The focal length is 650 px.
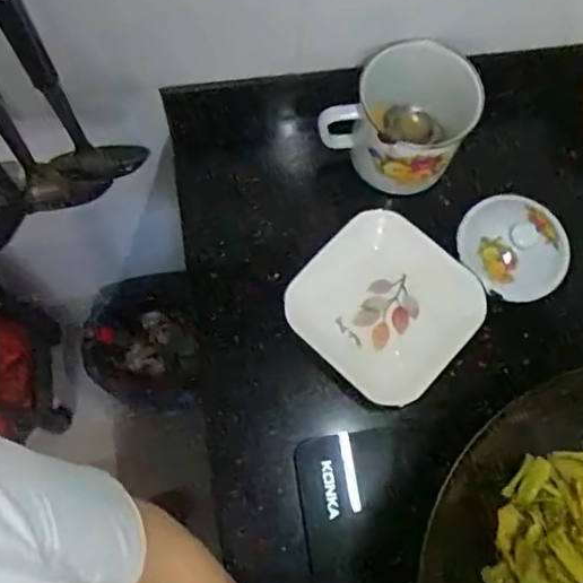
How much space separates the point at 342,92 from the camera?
718 mm

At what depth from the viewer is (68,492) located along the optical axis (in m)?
0.367

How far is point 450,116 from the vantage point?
2.517ft

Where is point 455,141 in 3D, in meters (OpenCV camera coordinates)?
(0.167, -0.152, 0.657)

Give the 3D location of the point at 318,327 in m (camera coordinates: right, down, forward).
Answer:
(0.028, 0.038, 0.685)

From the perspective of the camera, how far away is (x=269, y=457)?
2.167ft

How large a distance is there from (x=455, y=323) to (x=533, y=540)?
0.225 meters

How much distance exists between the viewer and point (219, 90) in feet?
2.354

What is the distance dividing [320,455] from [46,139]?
0.460 meters

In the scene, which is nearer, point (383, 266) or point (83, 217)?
point (383, 266)

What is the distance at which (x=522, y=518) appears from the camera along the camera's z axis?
55.0 centimetres

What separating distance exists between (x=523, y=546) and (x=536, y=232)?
1.046ft

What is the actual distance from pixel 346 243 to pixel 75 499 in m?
0.418

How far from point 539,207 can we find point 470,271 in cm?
11.6

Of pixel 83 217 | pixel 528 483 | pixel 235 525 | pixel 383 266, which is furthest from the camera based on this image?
pixel 83 217

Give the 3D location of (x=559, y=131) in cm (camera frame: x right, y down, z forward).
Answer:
(31.3, -18.6, 75.5)

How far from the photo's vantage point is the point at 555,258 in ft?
2.282

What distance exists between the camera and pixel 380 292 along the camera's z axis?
70.5 centimetres

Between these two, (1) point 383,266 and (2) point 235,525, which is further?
(1) point 383,266

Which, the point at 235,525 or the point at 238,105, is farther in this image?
the point at 238,105

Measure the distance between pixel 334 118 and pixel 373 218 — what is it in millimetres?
114

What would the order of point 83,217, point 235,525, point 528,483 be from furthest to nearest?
1. point 83,217
2. point 235,525
3. point 528,483

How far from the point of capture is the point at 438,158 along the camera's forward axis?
67.8 centimetres
